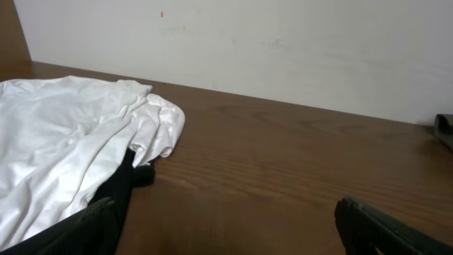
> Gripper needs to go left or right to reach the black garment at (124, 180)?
left
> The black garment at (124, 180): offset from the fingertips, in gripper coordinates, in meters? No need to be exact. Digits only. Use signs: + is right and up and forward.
[-0.13, -0.11, 0.16]
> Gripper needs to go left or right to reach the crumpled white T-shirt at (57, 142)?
left
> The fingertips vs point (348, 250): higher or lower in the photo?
higher
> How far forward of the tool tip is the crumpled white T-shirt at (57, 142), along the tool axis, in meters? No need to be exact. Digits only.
0.20
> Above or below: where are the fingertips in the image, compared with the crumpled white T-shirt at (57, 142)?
below
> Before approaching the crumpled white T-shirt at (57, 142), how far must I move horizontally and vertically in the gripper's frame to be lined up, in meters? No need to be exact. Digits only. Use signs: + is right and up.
[-0.23, -0.08]
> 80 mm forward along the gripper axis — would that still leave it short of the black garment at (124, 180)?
yes
